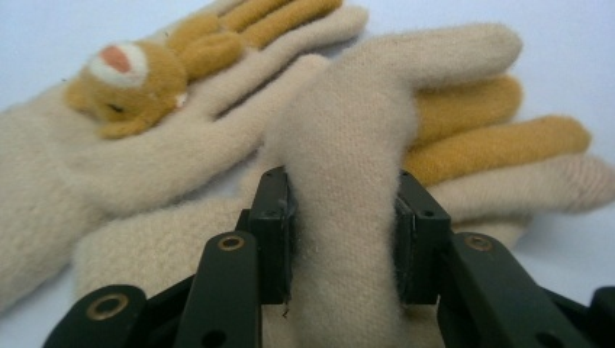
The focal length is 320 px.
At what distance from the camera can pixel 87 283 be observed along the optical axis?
8.0cm

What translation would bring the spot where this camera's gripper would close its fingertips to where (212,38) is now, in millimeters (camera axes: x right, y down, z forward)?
(-49, -67, 22)

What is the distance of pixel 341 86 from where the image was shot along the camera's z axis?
0.293ft

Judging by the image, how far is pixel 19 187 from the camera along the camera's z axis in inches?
3.58

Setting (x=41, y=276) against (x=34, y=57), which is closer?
(x=41, y=276)

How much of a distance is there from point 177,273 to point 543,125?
11.4cm

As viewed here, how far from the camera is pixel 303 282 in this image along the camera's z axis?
0.261 feet

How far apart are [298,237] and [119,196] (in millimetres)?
55

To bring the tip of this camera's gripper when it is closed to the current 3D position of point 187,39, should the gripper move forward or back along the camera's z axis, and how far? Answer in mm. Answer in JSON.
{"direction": "forward", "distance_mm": 22}

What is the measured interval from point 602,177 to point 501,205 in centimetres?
2.9

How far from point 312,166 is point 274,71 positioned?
0.066 meters

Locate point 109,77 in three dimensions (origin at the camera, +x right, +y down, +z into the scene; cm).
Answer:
(-7.0, -3.5, 11.2)

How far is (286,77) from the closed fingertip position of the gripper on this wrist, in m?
0.051

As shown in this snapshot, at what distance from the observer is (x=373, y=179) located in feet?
0.261

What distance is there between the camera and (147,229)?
84 millimetres

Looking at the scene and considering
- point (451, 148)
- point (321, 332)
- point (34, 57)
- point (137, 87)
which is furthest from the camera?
point (34, 57)

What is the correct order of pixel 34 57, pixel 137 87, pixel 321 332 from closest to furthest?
pixel 321 332 → pixel 137 87 → pixel 34 57

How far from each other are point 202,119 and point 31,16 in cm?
16.5

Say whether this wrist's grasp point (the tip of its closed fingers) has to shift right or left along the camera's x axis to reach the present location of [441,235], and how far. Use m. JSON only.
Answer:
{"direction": "right", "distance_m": 0.022}

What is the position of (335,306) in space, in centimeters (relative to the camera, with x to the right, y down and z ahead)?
(0.7, 3.1, 7.4)

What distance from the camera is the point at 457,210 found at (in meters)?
0.089

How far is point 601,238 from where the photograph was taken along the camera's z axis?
0.116m

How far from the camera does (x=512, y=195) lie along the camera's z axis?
0.288 feet

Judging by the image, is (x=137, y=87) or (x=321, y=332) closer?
(x=321, y=332)

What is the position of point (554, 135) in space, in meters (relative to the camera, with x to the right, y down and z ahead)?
(0.075, -0.012, 0.094)
